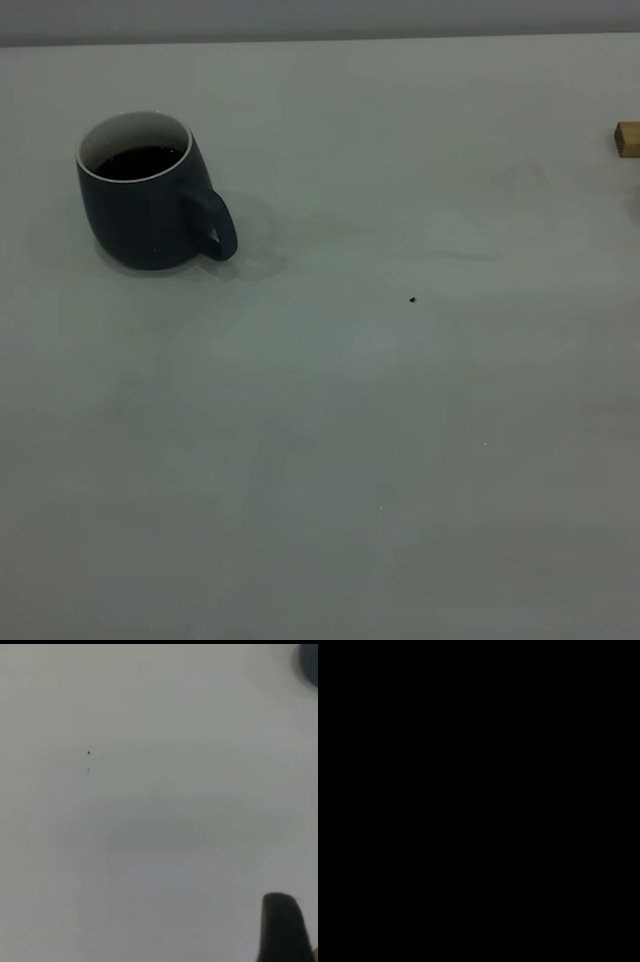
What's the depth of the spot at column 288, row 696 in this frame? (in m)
0.575 metres

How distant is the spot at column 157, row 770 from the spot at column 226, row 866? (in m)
0.129 metres

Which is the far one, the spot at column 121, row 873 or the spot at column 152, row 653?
the spot at column 152, row 653

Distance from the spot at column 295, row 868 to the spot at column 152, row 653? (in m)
0.306 metres

